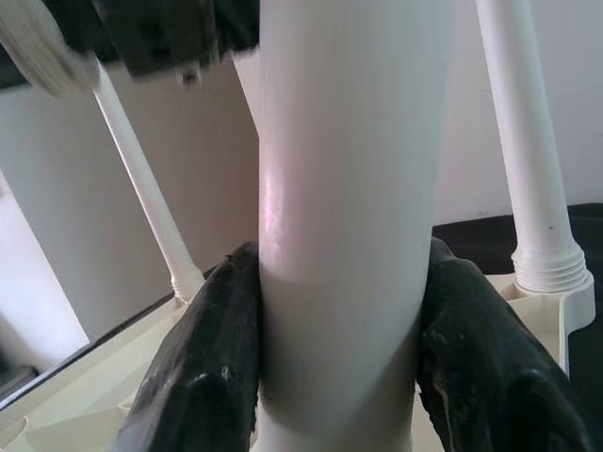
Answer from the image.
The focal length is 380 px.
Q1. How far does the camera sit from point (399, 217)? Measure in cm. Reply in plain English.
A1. Point (399, 217) sits 6.5 cm from the camera.

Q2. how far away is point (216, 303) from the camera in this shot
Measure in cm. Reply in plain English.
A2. The distance between the camera and point (216, 303) comes out to 6.6 cm.

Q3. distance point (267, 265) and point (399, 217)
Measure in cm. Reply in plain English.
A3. The distance from point (267, 265) to point (399, 217) is 2.6 cm.

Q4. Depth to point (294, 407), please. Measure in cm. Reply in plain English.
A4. Point (294, 407) sits 7.1 cm from the camera.

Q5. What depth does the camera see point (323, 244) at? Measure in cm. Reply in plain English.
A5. The z-distance from the camera to point (323, 244) is 6.5 cm.

